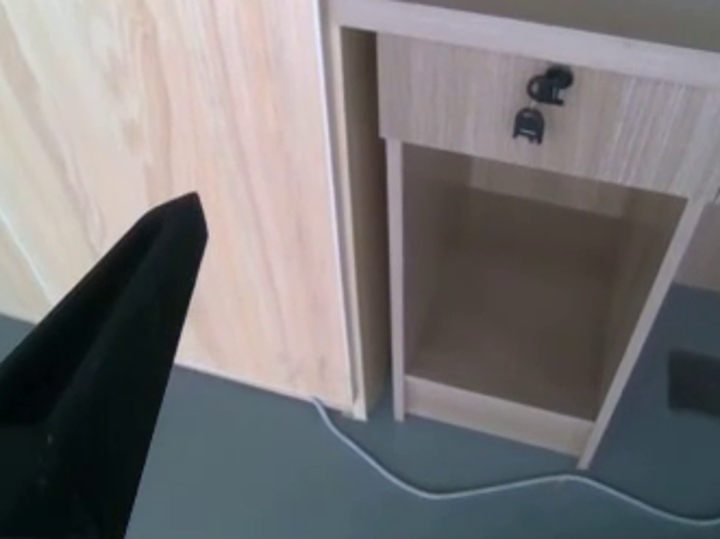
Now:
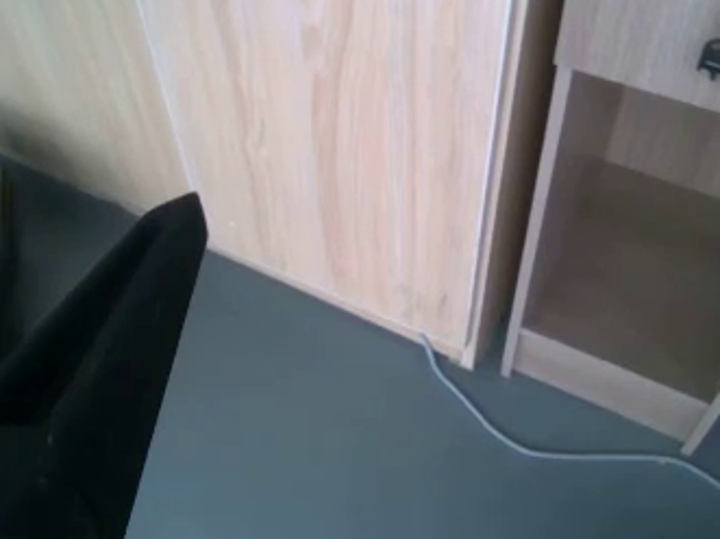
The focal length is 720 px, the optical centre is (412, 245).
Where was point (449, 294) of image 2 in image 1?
[326, 356]
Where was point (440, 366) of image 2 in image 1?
[334, 422]
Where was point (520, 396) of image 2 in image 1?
[417, 440]
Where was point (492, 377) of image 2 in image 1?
[387, 424]
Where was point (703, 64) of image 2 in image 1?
[519, 131]
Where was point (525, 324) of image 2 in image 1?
[408, 372]
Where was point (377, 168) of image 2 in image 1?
[228, 249]
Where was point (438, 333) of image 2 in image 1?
[324, 394]
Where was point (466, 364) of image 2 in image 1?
[359, 415]
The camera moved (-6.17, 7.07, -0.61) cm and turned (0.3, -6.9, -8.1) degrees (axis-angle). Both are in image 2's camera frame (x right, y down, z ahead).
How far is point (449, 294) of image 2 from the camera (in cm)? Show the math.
Same point in image 1: (326, 356)
Lens distortion: small
Without the rotation = (326, 356) rotated by (-0.3, 6.9, 8.1) degrees = (398, 352)
Shift in y = 352 - 294 = 58 px
Pixels from centre = 352 - 245 = 107 px
Depth = (focal length · move down - pixels from centre · move ahead) / shift = (720 · 7.07 - 107 · (-0.61)) / 58 = (5090.4 - (-65.27)) / 58 = 5155.67 / 58 = 88.9 cm
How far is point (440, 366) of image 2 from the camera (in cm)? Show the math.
Same point in image 1: (334, 422)
Lens distortion: small
Without the rotation = (334, 422) rotated by (-0.3, 6.9, 8.1) degrees = (396, 418)
Shift in y = 418 - 366 = 52 px
Pixels from centre = 418 - 245 = 173 px
Depth = (focal length · move down - pixels from centre · move ahead) / shift = (720 · 7.07 - 173 · (-0.61)) / 52 = (5090.4 - (-105.53)) / 52 = 5195.93 / 52 = 99.9 cm
